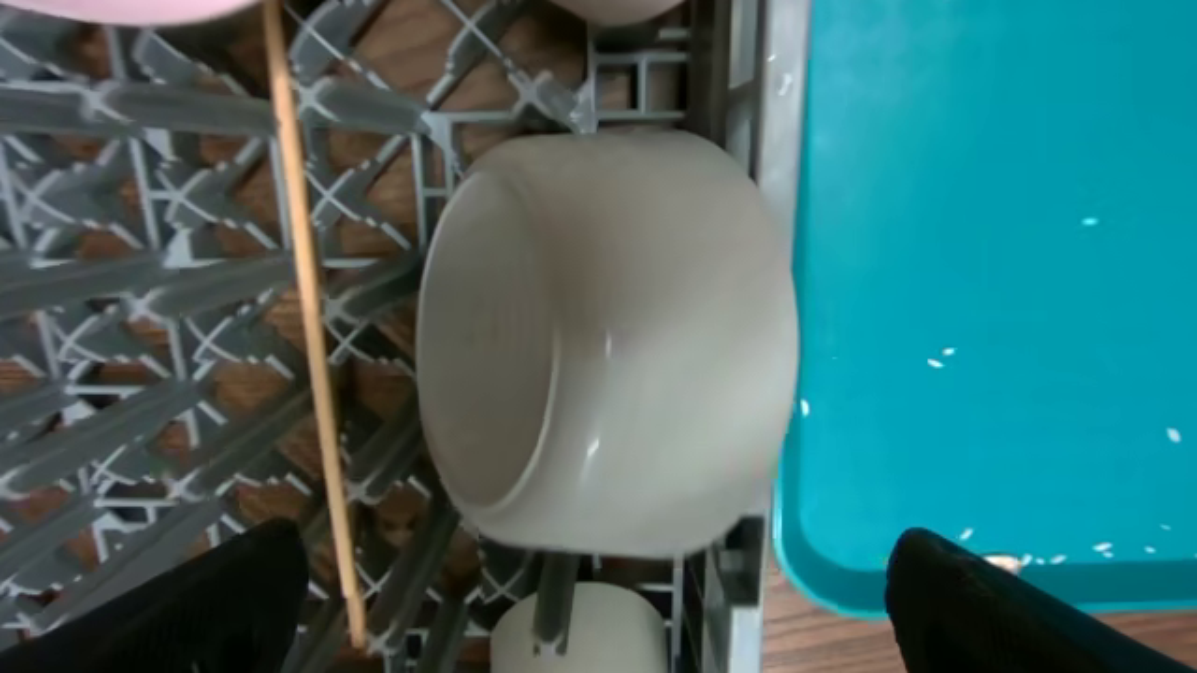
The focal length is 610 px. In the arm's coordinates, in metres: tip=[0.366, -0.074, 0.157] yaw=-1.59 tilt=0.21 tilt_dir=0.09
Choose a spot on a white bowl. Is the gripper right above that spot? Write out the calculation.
White bowl: at (599, 365)
Going straight down, the gripper lands at: (599, 468)
Error right in the picture ≈ 0.000 m
Error up in the picture ≈ 0.023 m
Picture right, in the arm's axes = (cos(yaw), sin(yaw)) = (cos(-1.59), sin(-1.59)) = (-0.019, -1.000)
Picture up, in the arm's axes = (-sin(yaw), cos(yaw)) = (1.000, -0.019)
Move = error right · picture right + error up · picture up = 0.000 · (-0.019, -1.000) + 0.023 · (1.000, -0.019) = (0.023, 0.000) m
New position = tip + move = (0.366, -0.074) + (0.023, 0.000) = (0.389, -0.074) m
Distance to move = √(0.023² + 0.000²) = 0.023 m
Lined up (within 0.02 m)? 0.023 ≥ 0.02, so no
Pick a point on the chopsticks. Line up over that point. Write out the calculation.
Chopsticks: at (313, 337)
Going straight down, the gripper lands at: (599, 468)
Error right in the picture ≈ -0.109 m
Error up in the picture ≈ 0.000 m
Picture right, in the arm's axes = (cos(yaw), sin(yaw)) = (cos(-1.59), sin(-1.59)) = (-0.019, -1.000)
Picture up, in the arm's axes = (-sin(yaw), cos(yaw)) = (1.000, -0.019)
Move = error right · picture right + error up · picture up = -0.109 · (-0.019, -1.000) + 0.000 · (1.000, -0.019) = (0.002, 0.109) m
New position = tip + move = (0.366, -0.074) + (0.002, 0.109) = (0.368, 0.035) m
Distance to move = √(0.002² + 0.109²) = 0.109 m
Lined up already (within 0.02 m)? 0.109 ≥ 0.02, so no
